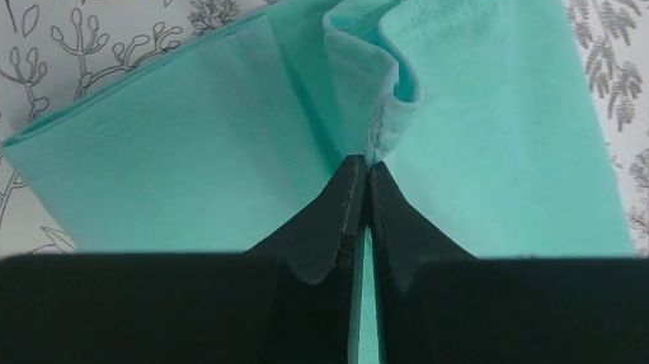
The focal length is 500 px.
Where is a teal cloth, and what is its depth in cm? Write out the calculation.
Location: (427, 58)
Opposite edges: (68, 230), (582, 72)
Size in pixels = sqrt((582 - 68)**2 + (230 - 72)**2) = 538 px
Real size ~ 22.1 cm
Distance from the camera = focal length * real size / size in pixels = 500 * 22.1 / 538 = 20.5 cm
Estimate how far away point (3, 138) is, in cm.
17.5
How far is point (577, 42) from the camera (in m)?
0.217
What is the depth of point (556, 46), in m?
0.213
